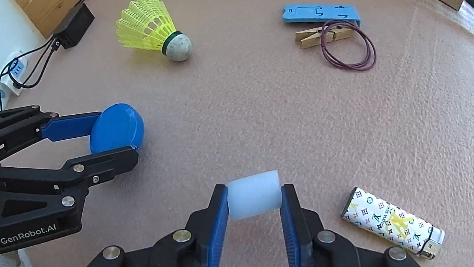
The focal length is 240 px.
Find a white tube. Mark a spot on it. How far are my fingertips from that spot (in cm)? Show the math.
Where the fingertips would meet: pixel (255, 195), depth ≈ 12.9 cm
White tube: pixel (253, 195), depth ≈ 11.5 cm
Ahead = object depth − fingertip depth = 11.5 − 12.9 = -1.4 cm
Right of the fingertips ≈ -0.1 cm
Down from the fingertips ≈ -0.4 cm
Total distance = √(ahead² + right² + down²) = √((-1.4)² + (-0.1)² + (-0.4)²) = 1.5 cm
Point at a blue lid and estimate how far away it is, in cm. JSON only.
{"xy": [119, 126], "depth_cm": 15.4}
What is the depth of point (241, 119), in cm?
18.1
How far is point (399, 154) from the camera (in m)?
0.153
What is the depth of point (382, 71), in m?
0.185
